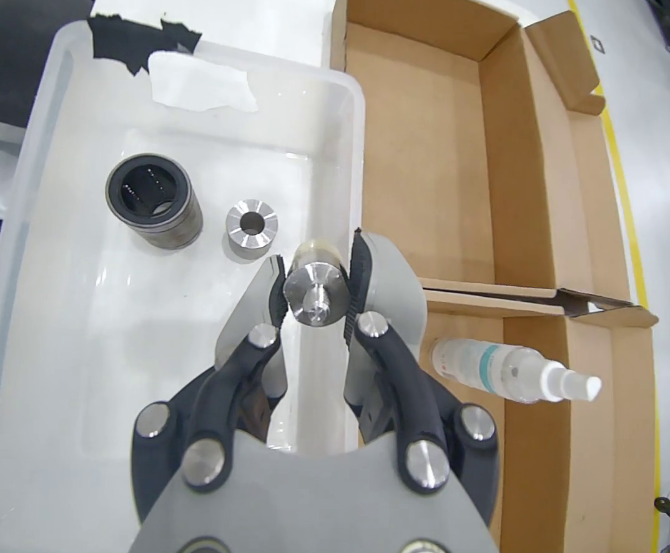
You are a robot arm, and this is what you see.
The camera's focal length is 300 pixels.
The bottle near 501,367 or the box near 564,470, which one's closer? The bottle.
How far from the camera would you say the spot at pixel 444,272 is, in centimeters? About 32.1 cm.
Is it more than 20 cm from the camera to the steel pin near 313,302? No.
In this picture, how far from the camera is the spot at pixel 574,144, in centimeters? About 43.8 cm.
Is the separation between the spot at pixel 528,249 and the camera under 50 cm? Yes.
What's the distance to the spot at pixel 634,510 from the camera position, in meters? About 0.360 m.
